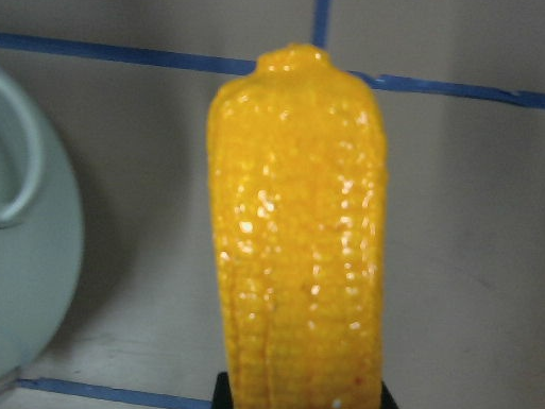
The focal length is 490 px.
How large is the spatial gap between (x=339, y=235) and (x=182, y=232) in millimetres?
250

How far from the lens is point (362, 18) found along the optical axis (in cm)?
32.0

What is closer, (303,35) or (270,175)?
(270,175)

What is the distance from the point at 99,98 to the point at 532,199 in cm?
29.6

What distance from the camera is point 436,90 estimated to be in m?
0.323

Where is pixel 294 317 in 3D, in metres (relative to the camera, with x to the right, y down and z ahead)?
(0.004, 0.023, 0.098)

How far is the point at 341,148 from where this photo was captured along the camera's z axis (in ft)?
0.322

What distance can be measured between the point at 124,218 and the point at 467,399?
26.9cm

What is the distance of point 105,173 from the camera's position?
1.098 ft

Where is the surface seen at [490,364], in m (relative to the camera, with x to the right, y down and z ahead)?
(0.149, 0.110, 0.335)

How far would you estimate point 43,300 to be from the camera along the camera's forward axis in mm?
271

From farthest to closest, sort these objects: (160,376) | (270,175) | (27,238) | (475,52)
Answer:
(160,376) → (475,52) → (27,238) → (270,175)

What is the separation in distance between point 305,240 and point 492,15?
28.7cm

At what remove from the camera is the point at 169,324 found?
341 mm

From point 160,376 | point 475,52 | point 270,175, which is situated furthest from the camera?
point 160,376

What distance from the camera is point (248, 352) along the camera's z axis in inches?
3.96

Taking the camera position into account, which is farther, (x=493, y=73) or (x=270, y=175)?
(x=493, y=73)

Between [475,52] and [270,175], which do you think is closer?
[270,175]

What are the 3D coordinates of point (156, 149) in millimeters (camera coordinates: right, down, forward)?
(-78, -37, 332)

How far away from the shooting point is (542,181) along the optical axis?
1.064ft

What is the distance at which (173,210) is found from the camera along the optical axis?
33.5 centimetres

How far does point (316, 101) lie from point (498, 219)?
27.1 cm
